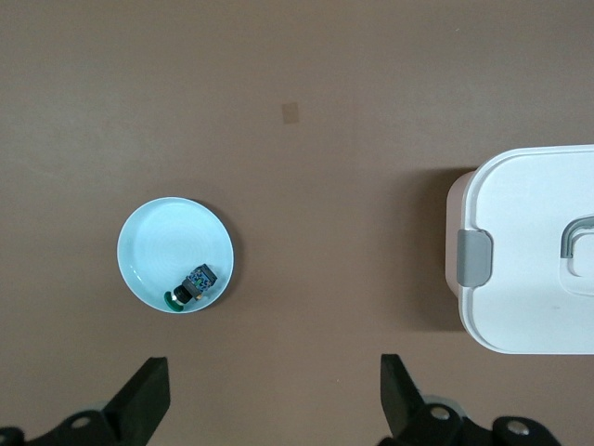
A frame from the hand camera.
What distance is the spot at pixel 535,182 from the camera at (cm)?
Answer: About 38.3 cm.
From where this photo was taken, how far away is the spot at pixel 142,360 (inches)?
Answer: About 23.8 in.
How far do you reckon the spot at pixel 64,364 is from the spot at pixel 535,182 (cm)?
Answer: About 75.4 cm.
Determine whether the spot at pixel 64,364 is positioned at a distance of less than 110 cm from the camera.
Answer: Yes.
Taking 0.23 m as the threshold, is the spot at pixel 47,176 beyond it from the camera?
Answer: Yes.
